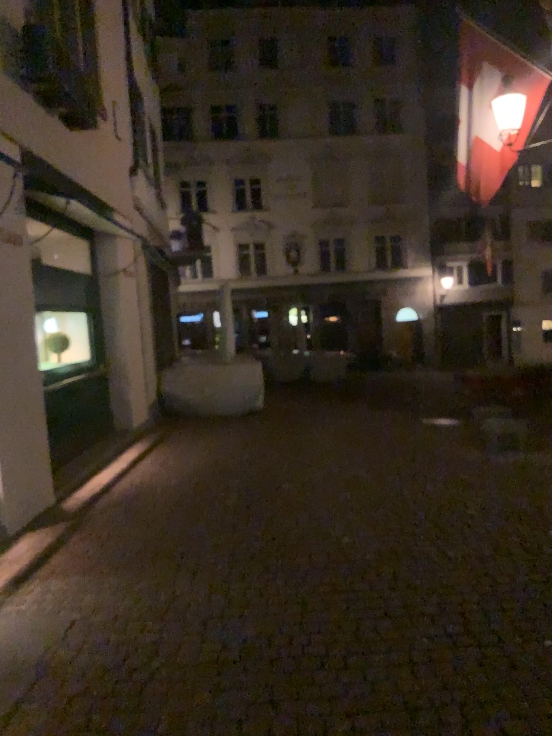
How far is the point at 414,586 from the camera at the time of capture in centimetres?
346

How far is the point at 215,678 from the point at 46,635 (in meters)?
0.95

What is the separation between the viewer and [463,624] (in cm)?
301

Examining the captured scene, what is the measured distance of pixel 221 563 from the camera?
394 cm

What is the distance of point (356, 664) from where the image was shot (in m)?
2.71

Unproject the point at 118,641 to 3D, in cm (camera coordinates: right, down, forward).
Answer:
(-75, 135, 299)

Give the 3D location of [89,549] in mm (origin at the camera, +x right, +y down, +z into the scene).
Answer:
(-1252, 1276, 4195)

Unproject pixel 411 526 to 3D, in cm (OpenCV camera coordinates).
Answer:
(98, 120, 448)

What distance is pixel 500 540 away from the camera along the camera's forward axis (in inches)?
163

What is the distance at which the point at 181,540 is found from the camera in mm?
4367

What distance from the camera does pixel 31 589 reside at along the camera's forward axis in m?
3.59

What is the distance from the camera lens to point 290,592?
11.4 ft

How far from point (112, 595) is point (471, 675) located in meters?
1.96

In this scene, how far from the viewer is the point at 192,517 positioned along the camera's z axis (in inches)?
192
